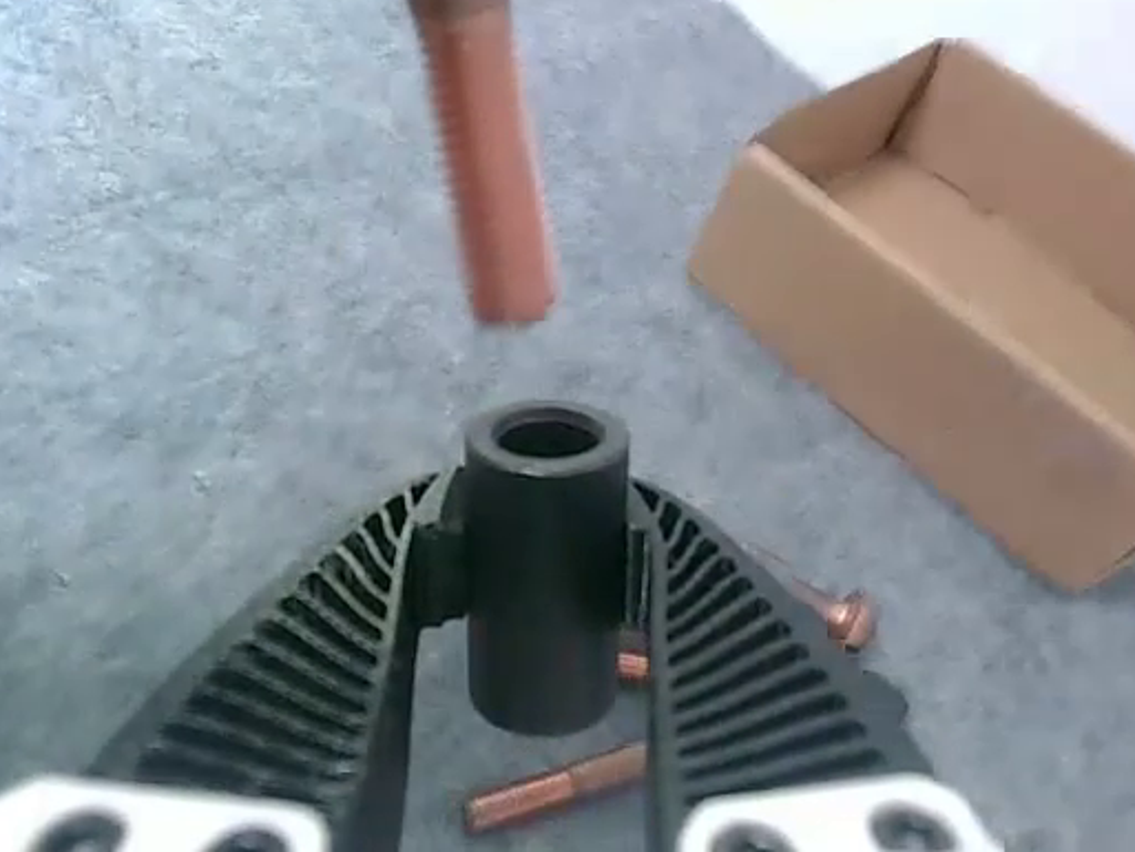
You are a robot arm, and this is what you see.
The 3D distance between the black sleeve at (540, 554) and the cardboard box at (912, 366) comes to 25.9 centimetres.
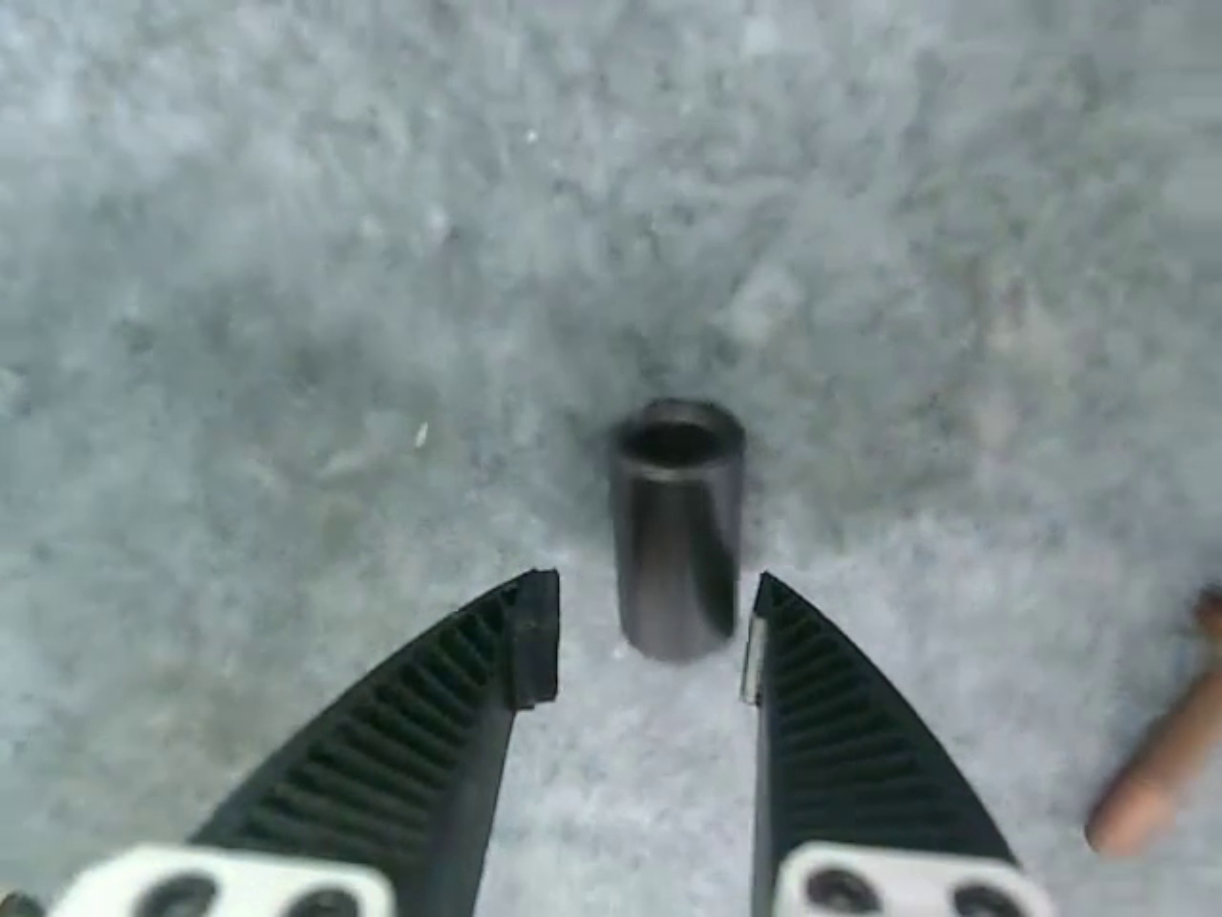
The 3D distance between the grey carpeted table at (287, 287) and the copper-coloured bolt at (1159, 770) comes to 16.5 centimetres.
